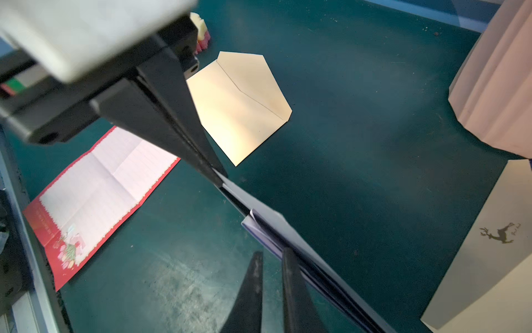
Could you estimate how far the envelope at (242, 108) is from the camera?
[A] 19.2 centimetres
[B] 33.6 centimetres
=> B
In 3D, how far are the fingertips from the paper at (106, 184)?
[A] 33.9 centimetres
[B] 19.4 centimetres
[C] 59.1 centimetres
[D] 11.1 centimetres
=> A
Test item: indicate whether the envelope at (242, 108) is located left or right of the gripper.
[A] right
[B] left
=> B
